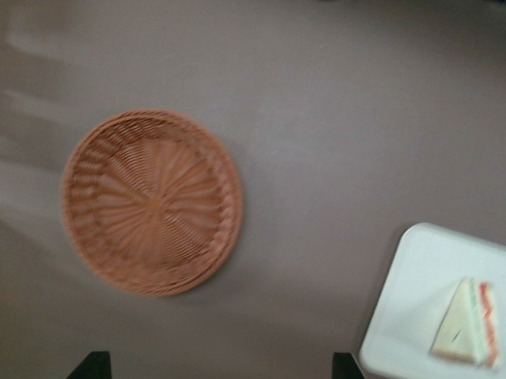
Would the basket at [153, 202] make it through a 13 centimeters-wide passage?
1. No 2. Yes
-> 1
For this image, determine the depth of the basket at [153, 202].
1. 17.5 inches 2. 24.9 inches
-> 2
